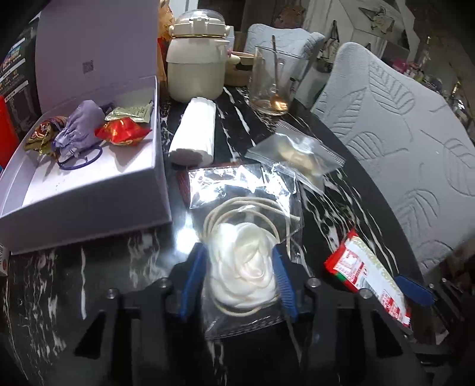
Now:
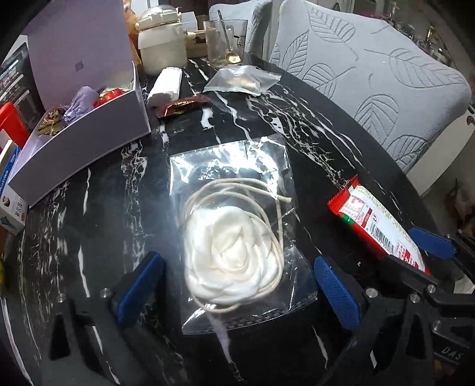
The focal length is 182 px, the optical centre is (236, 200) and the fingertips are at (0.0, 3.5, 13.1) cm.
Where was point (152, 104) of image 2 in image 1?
[175, 160]
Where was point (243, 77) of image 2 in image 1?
[308, 159]
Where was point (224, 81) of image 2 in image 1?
[277, 151]
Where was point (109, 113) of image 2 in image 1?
[121, 189]
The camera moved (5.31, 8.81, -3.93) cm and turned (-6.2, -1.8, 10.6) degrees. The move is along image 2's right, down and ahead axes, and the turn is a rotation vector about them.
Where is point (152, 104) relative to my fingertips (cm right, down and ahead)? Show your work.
In image 1: (175, 160)
Lens distortion: too large to triangulate
Depth: about 20.8 cm
Right of the camera: about -11.7 cm
Down from the camera: about -13.5 cm
Offset = (right, down, depth) - fingertips = (-11.7, -13.5, 20.8) - (0.0, 3.5, 13.1) = (-11.7, -17.0, 7.7) cm
Is that point where the fingertips would close? no
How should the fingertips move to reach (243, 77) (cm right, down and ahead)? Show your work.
In image 1: (308, 159)
Lens distortion: noticeable, but triangulation still works here
With the camera's turn undone = (308, 159) rotated by (6.2, 1.8, -10.6) degrees = (306, 123)
Shift in x = 306 - 243 = 63 px
Pixels from centre = 306 - 236 = 70 px
Depth = (focal length * move right - pixels from centre * move ahead) / shift = (182 * 5.31 - 70 * (-3.93)) / 63 = (966.42 - (-275.1)) / 63 = 1241.52 / 63 = 19.7 cm
Right of the camera: about 0.9 cm
Down from the camera: about -16.0 cm
Offset = (right, down, depth) - fingertips = (0.9, -16.0, 19.7) - (0.0, 3.5, 13.1) = (0.9, -19.5, 6.6) cm
Is that point where the fingertips would close? no
